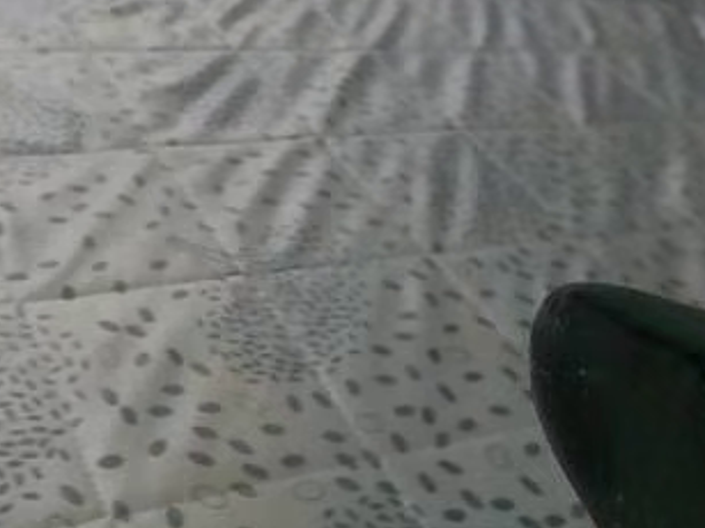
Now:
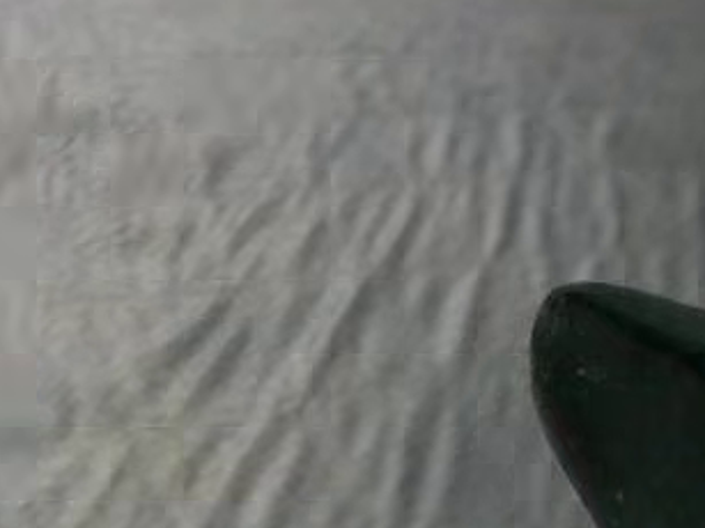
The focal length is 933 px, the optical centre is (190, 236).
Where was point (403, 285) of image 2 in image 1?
[401, 62]
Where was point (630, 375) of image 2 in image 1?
on the gripper
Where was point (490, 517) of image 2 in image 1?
[524, 232]
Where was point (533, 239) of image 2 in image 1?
[519, 36]
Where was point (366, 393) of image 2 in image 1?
[382, 136]
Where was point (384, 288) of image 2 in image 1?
[383, 63]
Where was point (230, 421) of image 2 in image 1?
[249, 149]
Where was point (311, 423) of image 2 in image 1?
[331, 155]
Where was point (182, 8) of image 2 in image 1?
out of view
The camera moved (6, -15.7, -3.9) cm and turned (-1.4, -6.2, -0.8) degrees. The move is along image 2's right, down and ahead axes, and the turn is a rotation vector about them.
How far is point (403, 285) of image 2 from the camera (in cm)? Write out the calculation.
In image 1: (401, 62)
Lens distortion: small
With the camera's turn undone = (401, 62) rotated by (1.4, 6.2, 0.8) degrees = (514, 36)
Disparity in y = 36 - 285 = -249 px
Pixels from centre = 36 - 236 = -200 px
Depth = (focal length × move down - pixels from centre × move ahead) / disparity = (933 × (-15.7) - (-200) × (-3.9)) / (-249) = (-14648.1 - 780) / (-249) = -15428.1 / (-249) = 62.0 cm
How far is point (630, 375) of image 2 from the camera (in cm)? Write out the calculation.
In image 1: it moves with the camera, so can't triangulate
Depth by eye ≈ 8.4 cm
